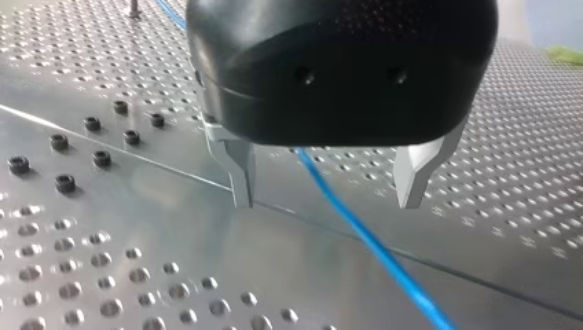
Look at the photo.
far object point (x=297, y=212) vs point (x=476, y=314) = point (x=297, y=212)
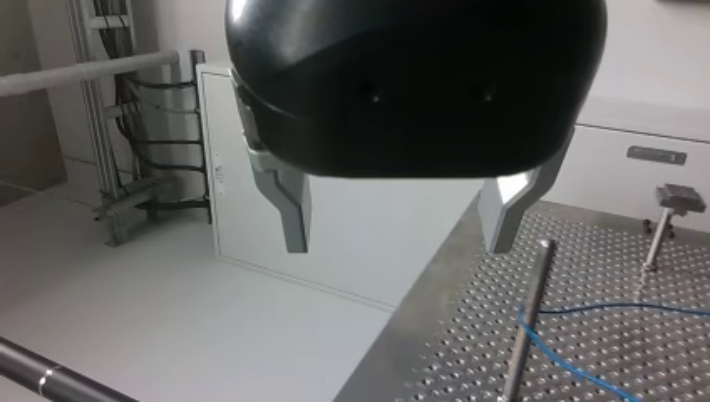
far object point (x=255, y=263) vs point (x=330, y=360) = point (x=255, y=263)
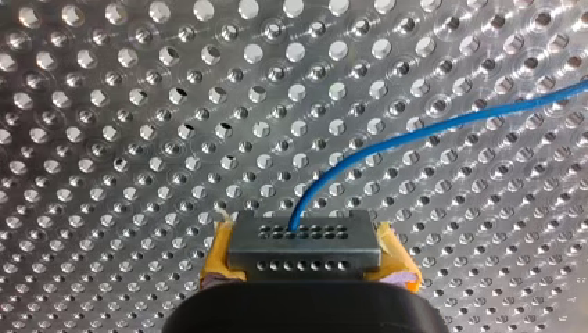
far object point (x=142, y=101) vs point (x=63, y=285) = point (x=63, y=285)
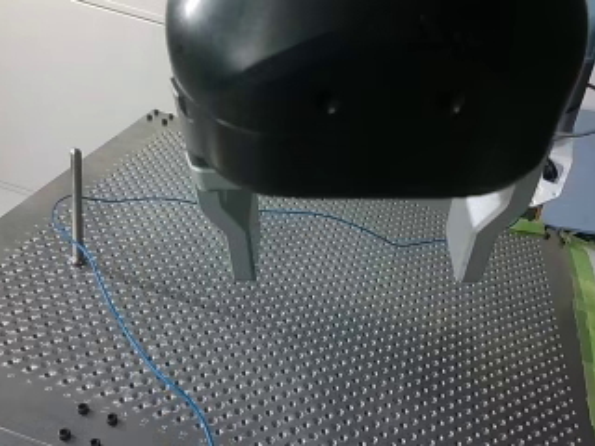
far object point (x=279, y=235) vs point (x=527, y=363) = point (x=279, y=235)
